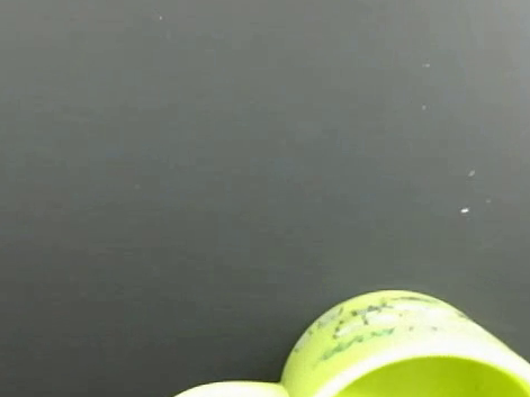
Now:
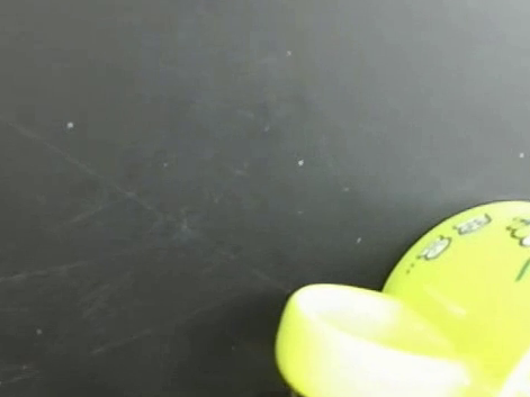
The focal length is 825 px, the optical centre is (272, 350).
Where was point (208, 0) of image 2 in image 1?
hidden
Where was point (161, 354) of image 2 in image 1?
out of view
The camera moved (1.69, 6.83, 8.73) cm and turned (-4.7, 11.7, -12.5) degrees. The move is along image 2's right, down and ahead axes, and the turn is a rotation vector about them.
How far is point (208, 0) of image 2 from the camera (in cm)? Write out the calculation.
In image 1: hidden, so can't triangulate
Depth ≈ 21.6 cm
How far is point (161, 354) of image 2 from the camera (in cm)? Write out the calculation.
In image 1: out of view, so can't triangulate
Depth ≈ 24.6 cm
